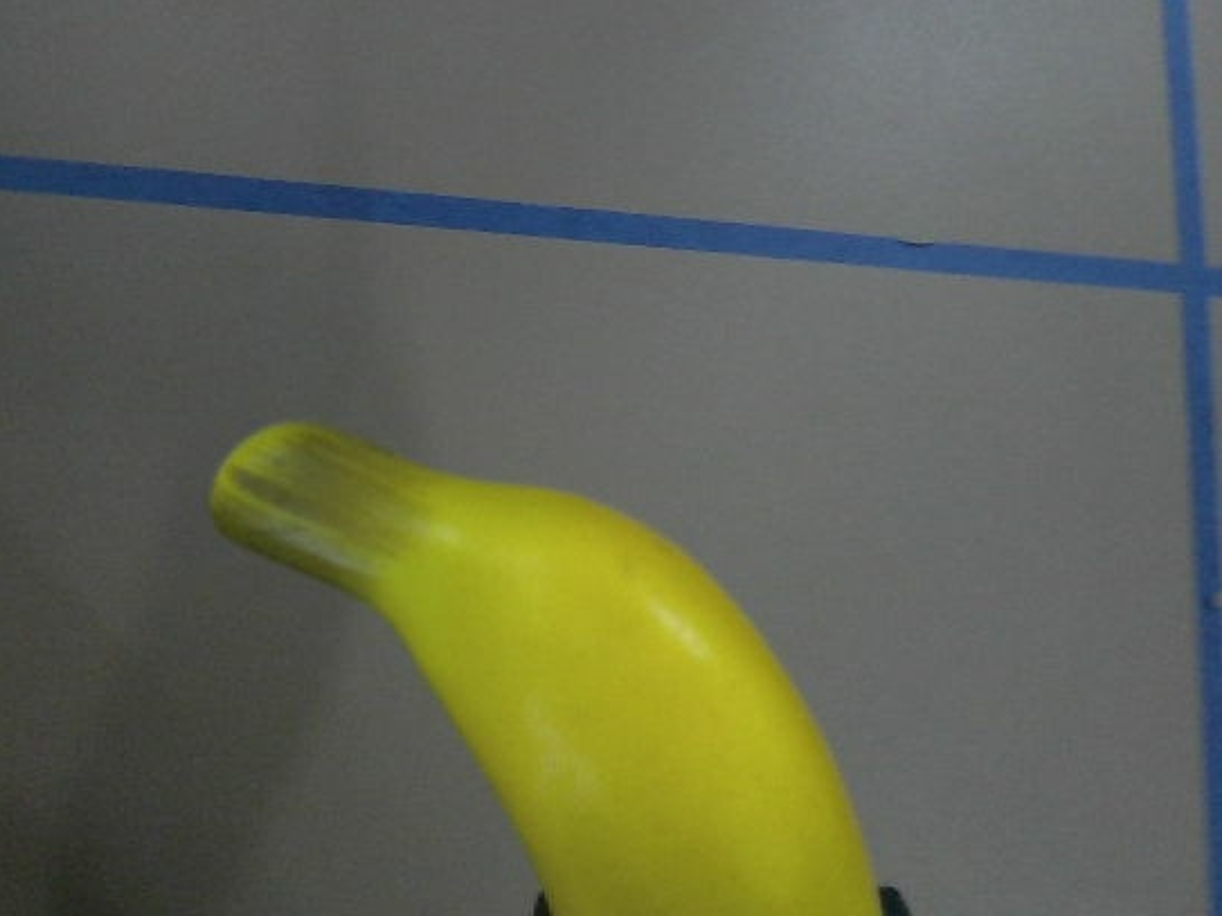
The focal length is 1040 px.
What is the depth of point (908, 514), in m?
0.320
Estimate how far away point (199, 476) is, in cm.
29.4
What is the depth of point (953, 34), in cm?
34.1
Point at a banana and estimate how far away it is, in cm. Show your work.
Pixel: (642, 737)
Opposite edges: (474, 753), (693, 563)
Apparent span = sqrt((693 - 474)^2 + (753 - 563)^2) = 290 px
True span ≈ 3.9 cm
Distance = focal length * true span / apparent span = 1040 * 3.9 / 290 = 14.0 cm
